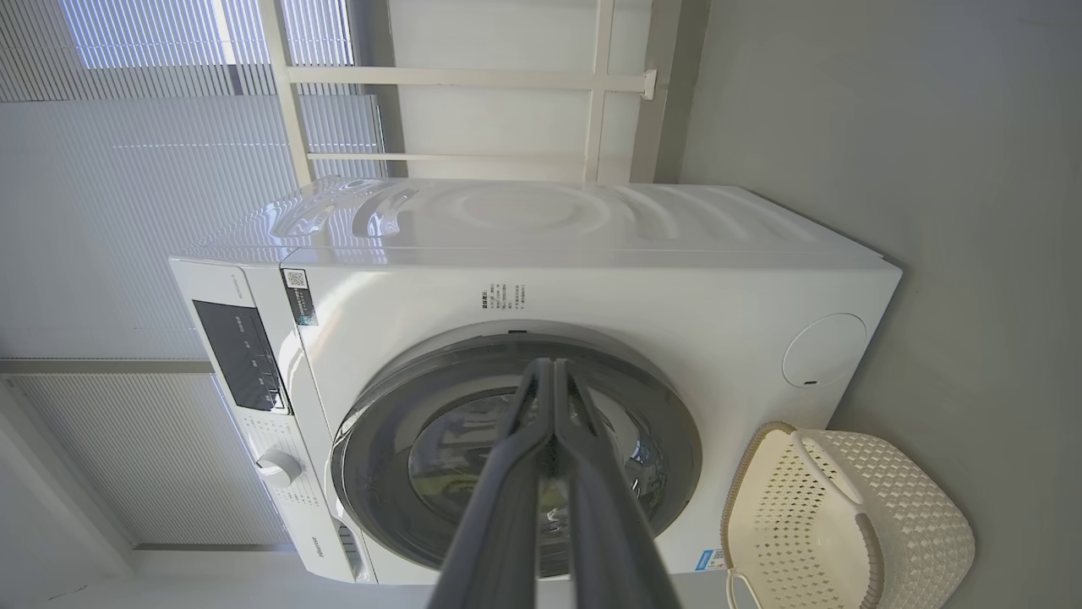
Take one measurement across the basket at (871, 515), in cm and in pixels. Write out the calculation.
Real size ≈ 27.4 cm
Edge pixels: (724, 515), (962, 515)
Apparent size = 962 - 724 = 238 px
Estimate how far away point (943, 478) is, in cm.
39.8
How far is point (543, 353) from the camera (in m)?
0.404
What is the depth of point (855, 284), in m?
0.431
